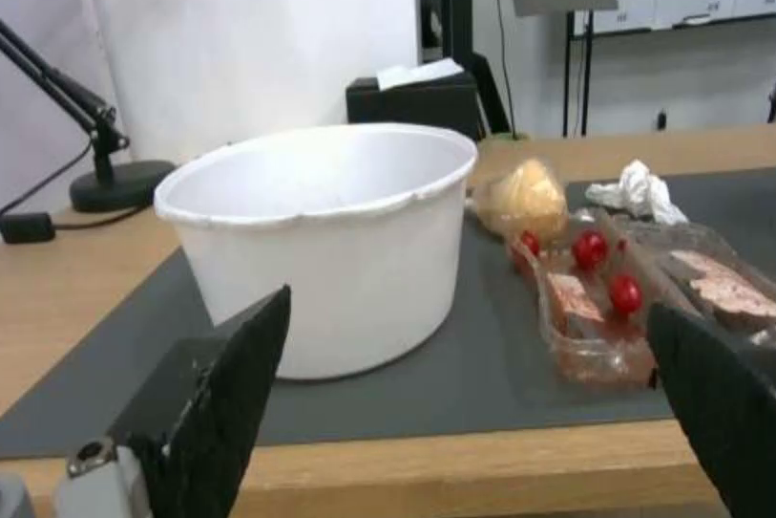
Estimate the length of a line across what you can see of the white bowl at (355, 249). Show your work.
Actual size: about 17.9 cm
Edge pixels: (190, 263), (459, 241)
Apparent size = sqrt((459 - 190)^2 + (263 - 241)^2) = 270 px
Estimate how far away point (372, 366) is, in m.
0.320
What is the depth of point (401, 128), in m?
0.437
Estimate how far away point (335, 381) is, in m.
0.315
